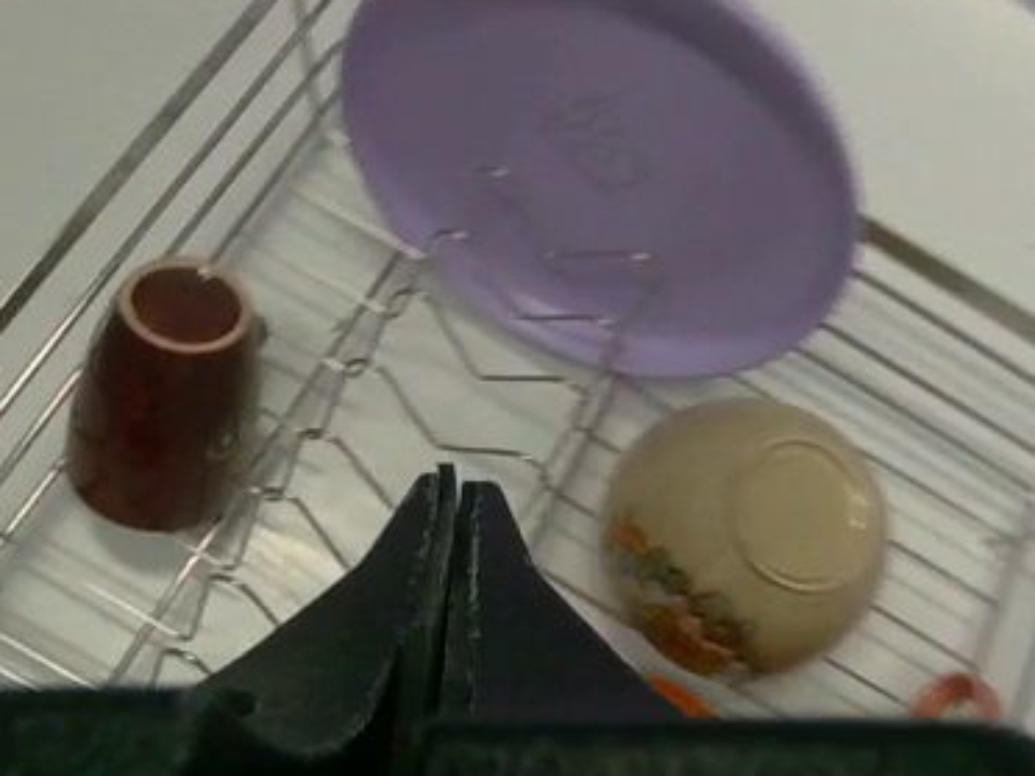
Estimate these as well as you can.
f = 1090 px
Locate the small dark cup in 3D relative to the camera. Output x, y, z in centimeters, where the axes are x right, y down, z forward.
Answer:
(-10.7, 0.7, 34.4)
